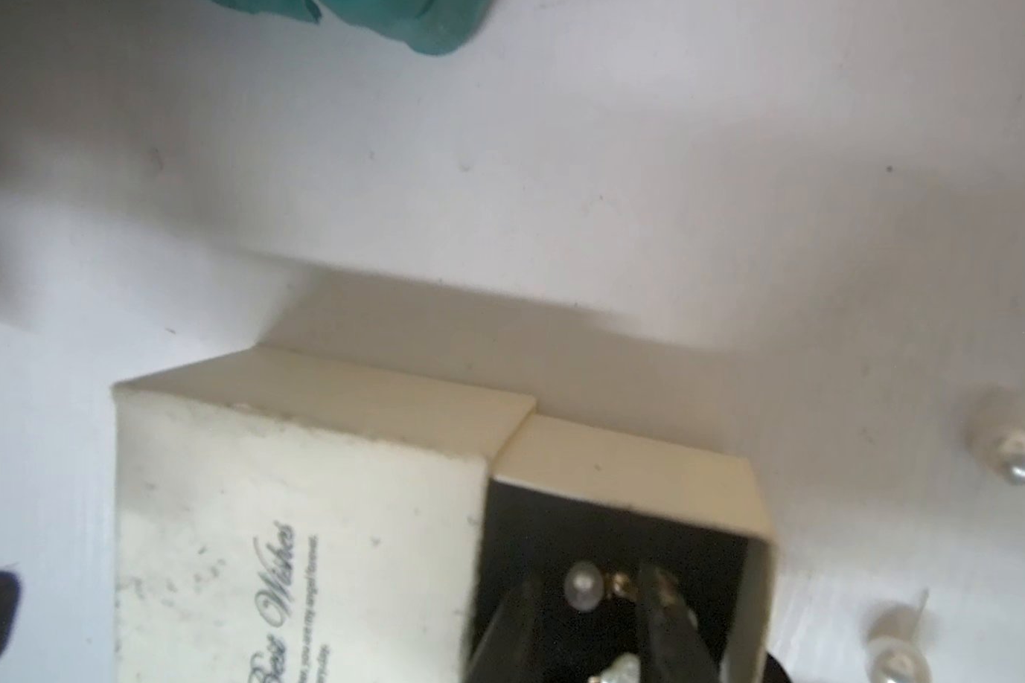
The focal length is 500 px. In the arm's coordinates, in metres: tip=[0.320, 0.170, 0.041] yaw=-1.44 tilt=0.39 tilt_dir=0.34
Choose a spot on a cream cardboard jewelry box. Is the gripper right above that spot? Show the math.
Cream cardboard jewelry box: pixel (287, 536)
Spot straight below the gripper: (574, 606)
Offset right in the image ~ -0.054 m
Offset up in the image ~ 0.011 m
Image right, in the arm's axes = (cos(yaw), sin(yaw)) = (cos(-1.44), sin(-1.44)) = (0.130, -0.991)
Image up, in the arm's axes = (-sin(yaw), cos(yaw)) = (0.991, 0.130)
Move = offset right * image right + offset up * image up = -0.054 * (0.130, -0.991) + 0.011 * (0.991, 0.130) = (0.004, 0.055) m
New position = tip + move = (0.320, 0.170) + (0.004, 0.055) = (0.324, 0.225) m
Distance to move = sqrt(0.004**2 + 0.055**2) = 0.055 m
Lined up (within 0.02 m)? 0.055 >= 0.02, so no
